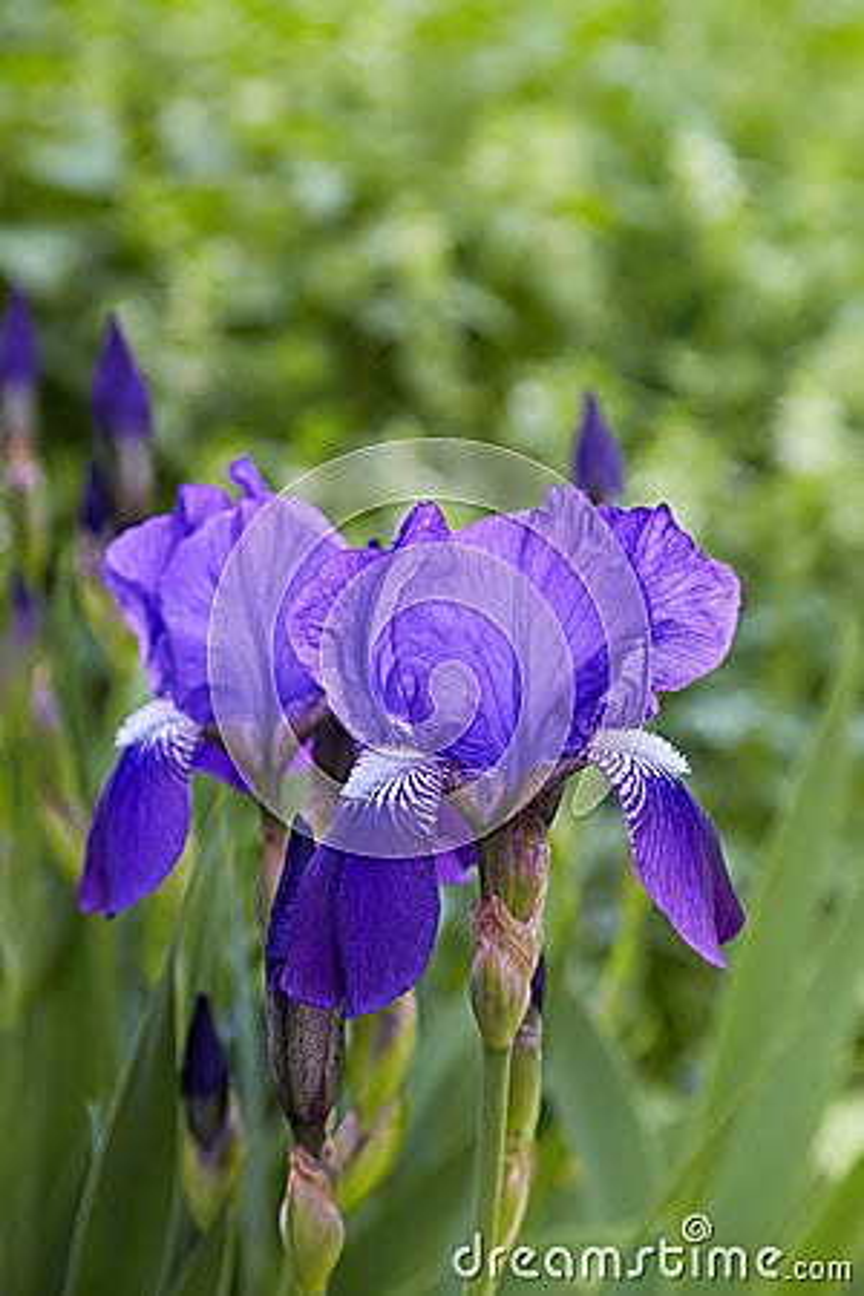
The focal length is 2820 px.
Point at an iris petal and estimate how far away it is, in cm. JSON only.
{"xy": [672, 839], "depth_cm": 48.4}
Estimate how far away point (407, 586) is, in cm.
47.7
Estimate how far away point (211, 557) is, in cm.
53.7
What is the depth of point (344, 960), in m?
0.463
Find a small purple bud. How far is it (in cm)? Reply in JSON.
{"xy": [205, 1075], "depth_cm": 55.1}
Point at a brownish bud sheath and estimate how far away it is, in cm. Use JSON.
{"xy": [306, 1064], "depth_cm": 49.3}
